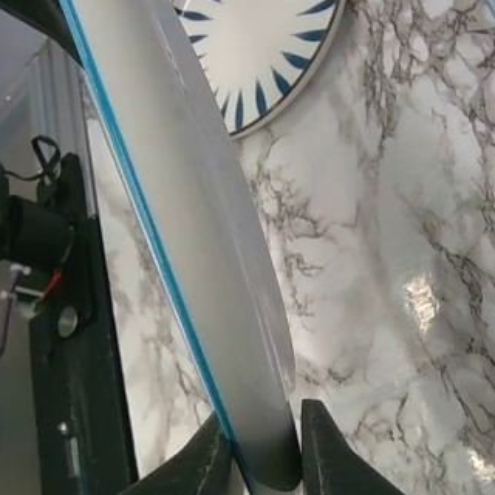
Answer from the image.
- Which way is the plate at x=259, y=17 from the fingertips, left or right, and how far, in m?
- left 0.023 metres
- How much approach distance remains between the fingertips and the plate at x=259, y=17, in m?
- 0.427 metres
